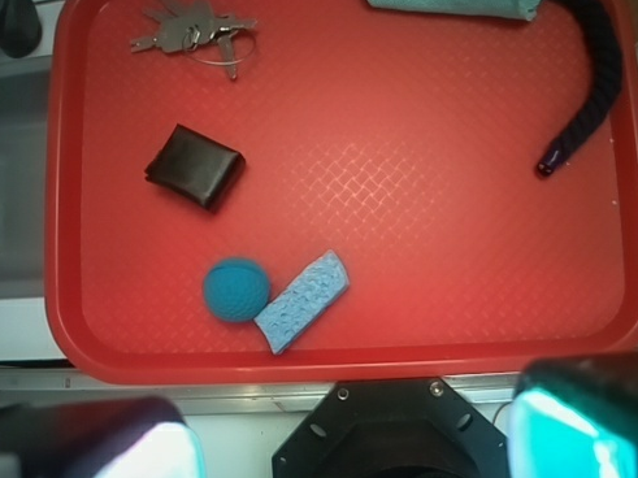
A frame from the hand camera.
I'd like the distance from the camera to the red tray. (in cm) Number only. 28.6
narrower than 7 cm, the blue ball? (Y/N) Y
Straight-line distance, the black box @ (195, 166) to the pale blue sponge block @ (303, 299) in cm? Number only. 10.4
